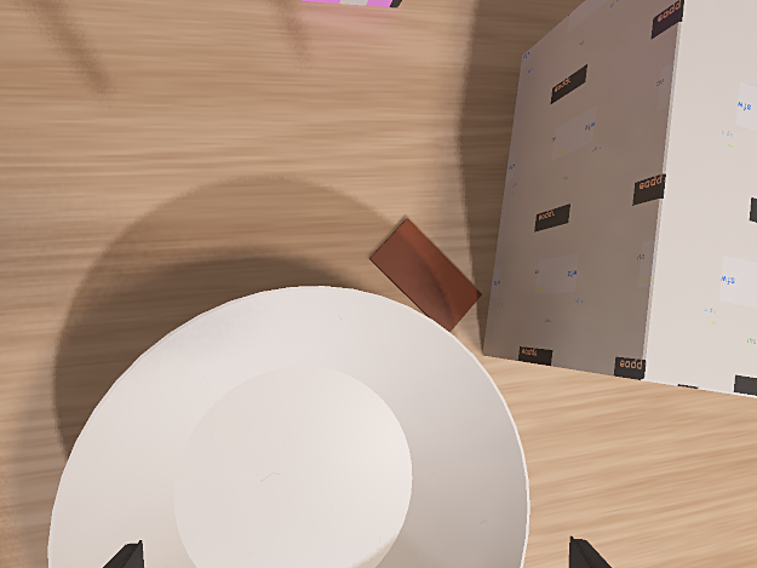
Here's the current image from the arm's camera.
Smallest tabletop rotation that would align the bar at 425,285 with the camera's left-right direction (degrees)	43 deg
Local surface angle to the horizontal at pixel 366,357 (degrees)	53 deg
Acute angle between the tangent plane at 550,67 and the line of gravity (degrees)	0 deg
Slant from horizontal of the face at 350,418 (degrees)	0 deg
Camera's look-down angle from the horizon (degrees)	74 deg
